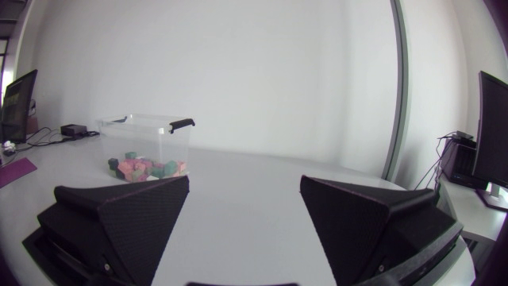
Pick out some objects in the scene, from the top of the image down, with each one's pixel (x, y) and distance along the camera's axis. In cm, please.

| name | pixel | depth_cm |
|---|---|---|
| clear plastic box | [136, 148] | 38.2 |
| colored block | [113, 163] | 42.1 |
| colored block | [171, 168] | 43.3 |
| colored block | [125, 168] | 41.7 |
| colored block | [158, 172] | 39.9 |

